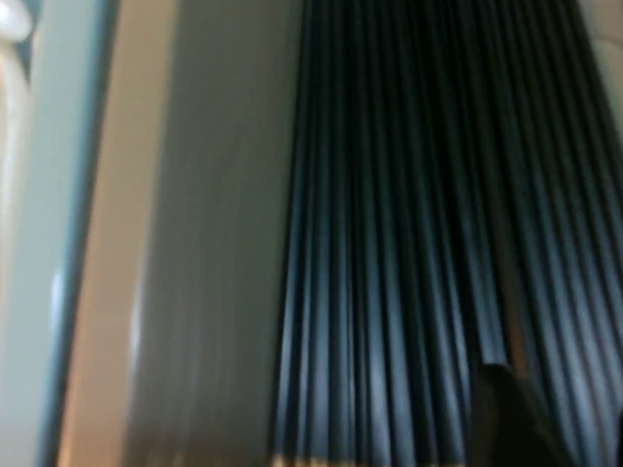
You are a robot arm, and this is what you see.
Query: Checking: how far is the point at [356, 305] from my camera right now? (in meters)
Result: 0.211 m
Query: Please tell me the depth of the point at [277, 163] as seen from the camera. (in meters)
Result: 0.225 m
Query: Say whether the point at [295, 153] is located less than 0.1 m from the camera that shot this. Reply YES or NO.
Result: NO
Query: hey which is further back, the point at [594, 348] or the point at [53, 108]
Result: the point at [594, 348]
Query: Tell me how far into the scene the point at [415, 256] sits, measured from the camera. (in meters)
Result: 0.214 m
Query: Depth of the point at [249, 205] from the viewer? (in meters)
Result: 0.206 m
